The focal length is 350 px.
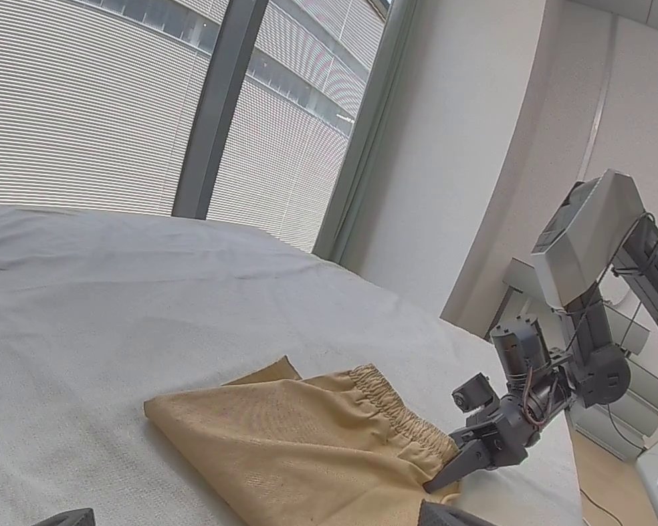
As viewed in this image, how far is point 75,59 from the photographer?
92.3 cm

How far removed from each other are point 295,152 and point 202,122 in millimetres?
577

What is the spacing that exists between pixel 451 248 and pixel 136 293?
6.197 ft

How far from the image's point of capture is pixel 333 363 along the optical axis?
51.3 centimetres

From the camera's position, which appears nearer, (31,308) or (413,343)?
(31,308)

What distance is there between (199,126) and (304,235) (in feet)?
3.143

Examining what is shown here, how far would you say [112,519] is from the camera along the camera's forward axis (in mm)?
151

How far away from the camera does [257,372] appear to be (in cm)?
37.1

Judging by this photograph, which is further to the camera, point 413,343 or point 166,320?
point 413,343

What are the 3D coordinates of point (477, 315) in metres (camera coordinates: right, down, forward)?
(1.117, 0.354, 2.540)

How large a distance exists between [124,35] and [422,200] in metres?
1.734

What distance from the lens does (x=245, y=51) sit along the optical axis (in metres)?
1.375

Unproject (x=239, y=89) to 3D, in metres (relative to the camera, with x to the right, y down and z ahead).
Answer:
(-0.349, -0.761, 1.420)

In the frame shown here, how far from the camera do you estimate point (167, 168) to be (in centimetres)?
140.7

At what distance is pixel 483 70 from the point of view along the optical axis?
1.964 m

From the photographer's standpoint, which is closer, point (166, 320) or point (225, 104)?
point (166, 320)

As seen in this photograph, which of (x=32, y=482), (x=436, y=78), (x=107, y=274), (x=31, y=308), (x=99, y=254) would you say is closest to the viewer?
(x=32, y=482)

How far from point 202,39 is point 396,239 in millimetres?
1510

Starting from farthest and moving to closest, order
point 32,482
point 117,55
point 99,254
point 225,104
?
1. point 225,104
2. point 117,55
3. point 99,254
4. point 32,482

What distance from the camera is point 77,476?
0.547 ft

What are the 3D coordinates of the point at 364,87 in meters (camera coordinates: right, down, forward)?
(0.244, -1.083, 2.124)

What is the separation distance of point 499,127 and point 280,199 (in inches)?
52.04

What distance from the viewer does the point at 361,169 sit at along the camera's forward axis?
218.3cm
